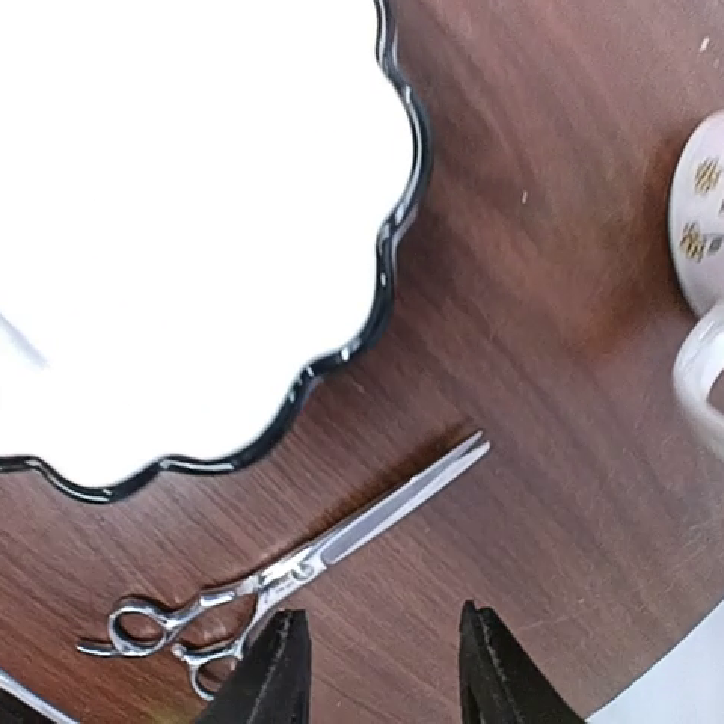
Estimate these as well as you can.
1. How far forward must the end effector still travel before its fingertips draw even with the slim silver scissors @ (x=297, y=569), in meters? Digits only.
0.056
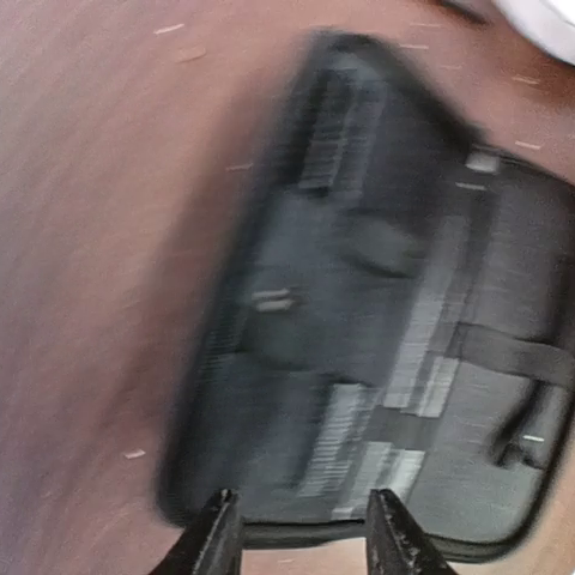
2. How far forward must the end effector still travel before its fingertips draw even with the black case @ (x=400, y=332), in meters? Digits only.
0.102
